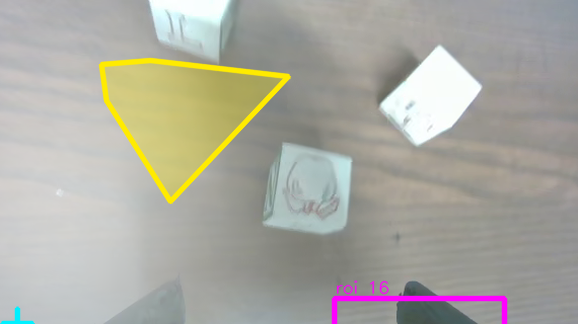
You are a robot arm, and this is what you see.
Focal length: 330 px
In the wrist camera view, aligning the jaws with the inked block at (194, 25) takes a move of 42 mm left and 71 mm up.
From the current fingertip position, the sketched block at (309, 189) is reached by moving 7 mm right, 13 mm up and 44 mm forward.
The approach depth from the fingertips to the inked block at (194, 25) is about 87 mm.
